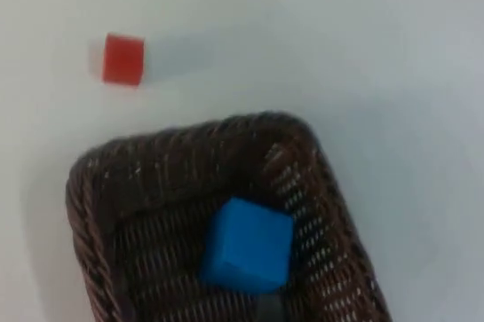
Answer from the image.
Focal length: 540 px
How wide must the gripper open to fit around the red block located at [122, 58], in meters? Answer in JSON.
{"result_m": 0.031}
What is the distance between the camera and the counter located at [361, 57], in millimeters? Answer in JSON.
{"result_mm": 539}
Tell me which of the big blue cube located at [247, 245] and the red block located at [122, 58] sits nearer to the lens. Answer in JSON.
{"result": "big blue cube"}
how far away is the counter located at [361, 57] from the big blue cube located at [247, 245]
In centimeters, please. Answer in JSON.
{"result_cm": 26.9}
